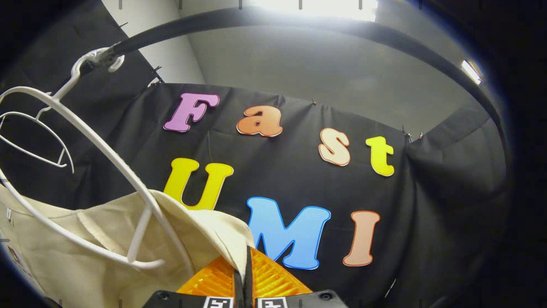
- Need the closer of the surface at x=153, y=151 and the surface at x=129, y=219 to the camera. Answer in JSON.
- {"value": "surface at x=129, y=219"}
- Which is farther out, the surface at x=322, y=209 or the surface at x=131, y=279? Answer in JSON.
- {"value": "surface at x=322, y=209"}
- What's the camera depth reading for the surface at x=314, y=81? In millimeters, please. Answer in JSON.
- {"value_mm": 2040}
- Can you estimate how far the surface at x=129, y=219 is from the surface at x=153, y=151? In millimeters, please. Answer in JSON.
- {"value_mm": 752}
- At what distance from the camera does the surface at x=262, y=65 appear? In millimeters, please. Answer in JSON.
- {"value_mm": 1977}
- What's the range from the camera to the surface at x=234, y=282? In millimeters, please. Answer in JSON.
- {"value_mm": 77}
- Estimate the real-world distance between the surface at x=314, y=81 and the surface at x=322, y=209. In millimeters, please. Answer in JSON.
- {"value_mm": 1908}
